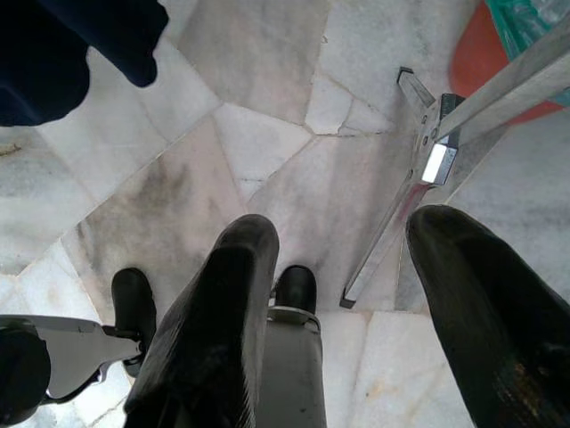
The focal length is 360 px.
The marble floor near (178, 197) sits 627 mm from the camera.
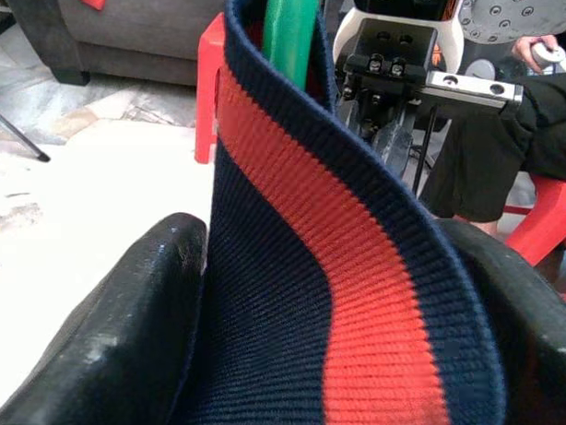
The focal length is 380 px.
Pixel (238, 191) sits 72 mm from the camera.
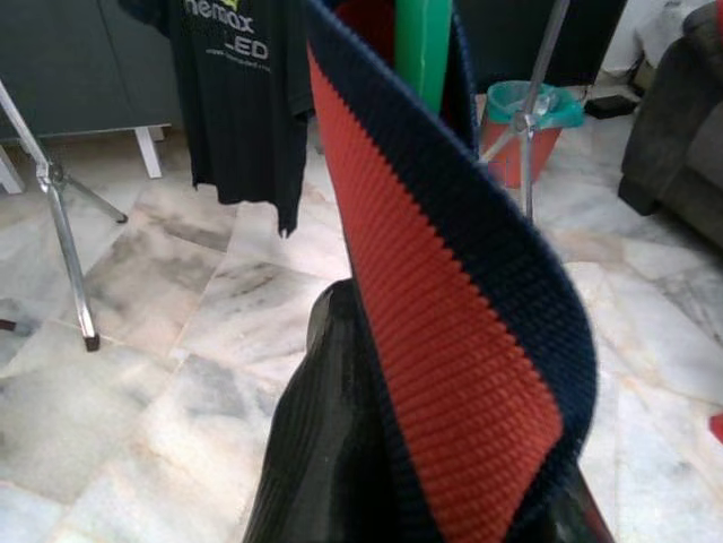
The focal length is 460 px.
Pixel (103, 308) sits 1012 mm from the camera.
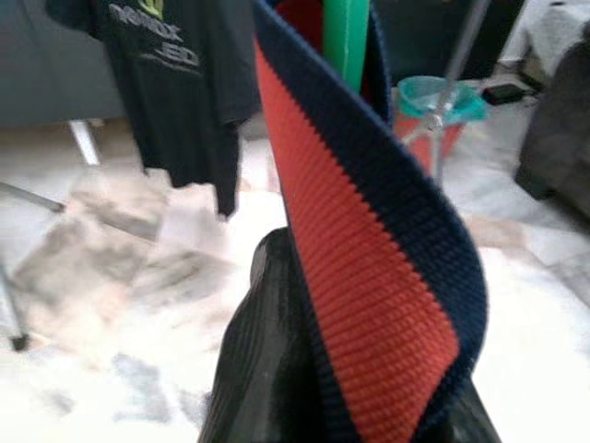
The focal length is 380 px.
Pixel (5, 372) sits 752 mm from the camera.
